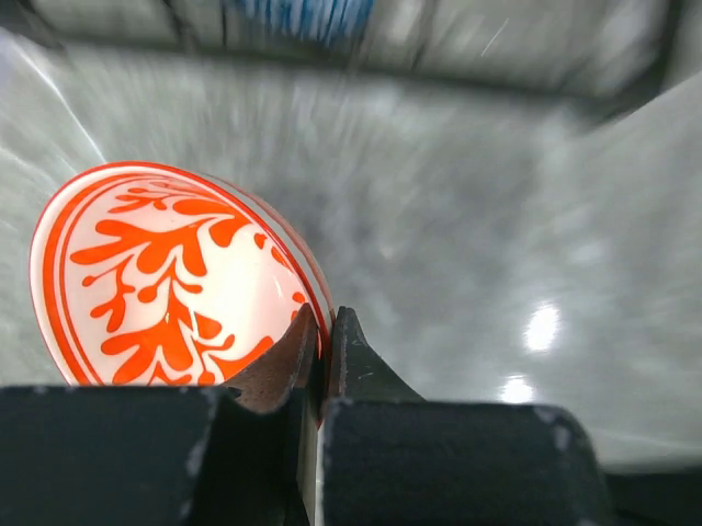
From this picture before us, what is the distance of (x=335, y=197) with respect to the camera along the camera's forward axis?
286 millimetres

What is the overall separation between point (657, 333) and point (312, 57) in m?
0.281

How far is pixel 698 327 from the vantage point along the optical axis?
0.849ft

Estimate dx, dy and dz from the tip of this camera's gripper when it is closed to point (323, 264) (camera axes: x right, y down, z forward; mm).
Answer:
(-12, -18, 139)

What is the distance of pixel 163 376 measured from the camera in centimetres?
17.7

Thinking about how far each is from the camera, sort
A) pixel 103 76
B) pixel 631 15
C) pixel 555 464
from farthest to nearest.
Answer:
pixel 103 76, pixel 631 15, pixel 555 464

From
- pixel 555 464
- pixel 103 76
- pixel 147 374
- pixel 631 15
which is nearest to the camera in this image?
pixel 555 464

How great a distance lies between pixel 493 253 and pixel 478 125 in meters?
0.082

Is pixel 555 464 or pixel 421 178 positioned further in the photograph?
pixel 421 178

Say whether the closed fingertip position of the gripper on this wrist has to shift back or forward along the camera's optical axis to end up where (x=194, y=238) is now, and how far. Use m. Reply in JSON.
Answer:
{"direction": "forward", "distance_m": 0.024}

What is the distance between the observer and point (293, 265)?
12.5cm

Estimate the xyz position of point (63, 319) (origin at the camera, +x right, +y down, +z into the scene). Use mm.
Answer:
(-109, 20, 162)

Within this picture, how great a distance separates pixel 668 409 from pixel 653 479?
0.044 meters

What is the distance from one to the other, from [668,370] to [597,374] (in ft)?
0.137

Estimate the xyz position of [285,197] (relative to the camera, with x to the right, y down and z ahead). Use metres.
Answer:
(-0.043, -0.046, 0.290)

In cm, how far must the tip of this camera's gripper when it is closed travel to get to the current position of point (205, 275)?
6.2

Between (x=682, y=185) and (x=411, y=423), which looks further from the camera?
(x=682, y=185)

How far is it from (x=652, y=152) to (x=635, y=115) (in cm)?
2.5

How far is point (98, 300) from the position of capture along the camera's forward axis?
0.169 m

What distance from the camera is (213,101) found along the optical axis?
0.965 ft

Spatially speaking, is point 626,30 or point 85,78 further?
point 85,78

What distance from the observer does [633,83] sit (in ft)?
0.846

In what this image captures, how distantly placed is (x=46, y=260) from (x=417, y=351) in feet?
0.686

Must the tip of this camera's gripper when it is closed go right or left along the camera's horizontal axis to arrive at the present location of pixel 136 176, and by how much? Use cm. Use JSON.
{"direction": "left", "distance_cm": 6.3}

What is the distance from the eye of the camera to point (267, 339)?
175 mm

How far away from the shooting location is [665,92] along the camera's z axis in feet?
0.838

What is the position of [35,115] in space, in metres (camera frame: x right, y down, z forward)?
(-0.231, -0.111, 0.313)
